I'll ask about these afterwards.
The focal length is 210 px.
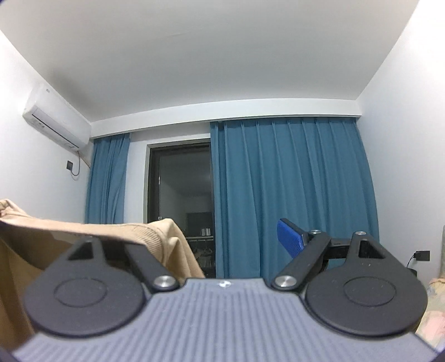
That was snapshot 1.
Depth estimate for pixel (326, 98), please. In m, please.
2.1
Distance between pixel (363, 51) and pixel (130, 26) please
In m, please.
2.0
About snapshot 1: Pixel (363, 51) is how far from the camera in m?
1.4
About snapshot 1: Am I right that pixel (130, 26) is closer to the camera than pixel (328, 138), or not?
yes
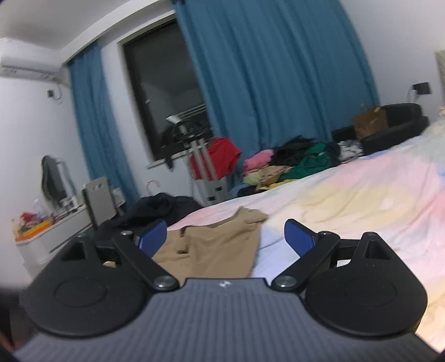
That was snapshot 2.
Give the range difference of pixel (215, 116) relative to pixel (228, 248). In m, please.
1.4
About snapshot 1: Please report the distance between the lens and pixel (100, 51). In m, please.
1.2
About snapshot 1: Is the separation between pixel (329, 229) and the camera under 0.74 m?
no
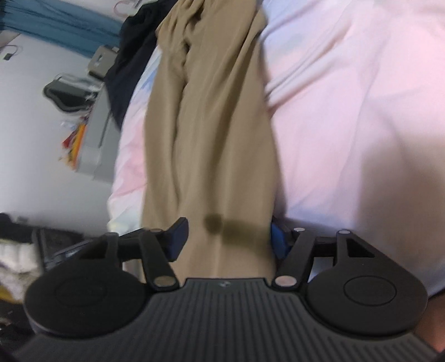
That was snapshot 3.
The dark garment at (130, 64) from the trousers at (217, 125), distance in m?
0.5
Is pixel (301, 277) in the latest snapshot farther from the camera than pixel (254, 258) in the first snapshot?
no
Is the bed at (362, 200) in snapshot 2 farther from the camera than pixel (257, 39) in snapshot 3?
yes
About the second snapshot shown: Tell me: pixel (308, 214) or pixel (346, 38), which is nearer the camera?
pixel (308, 214)
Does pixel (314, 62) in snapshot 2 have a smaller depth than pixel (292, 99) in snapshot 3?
no
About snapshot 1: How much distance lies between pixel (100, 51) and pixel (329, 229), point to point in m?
2.6
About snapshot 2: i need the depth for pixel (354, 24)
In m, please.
1.3
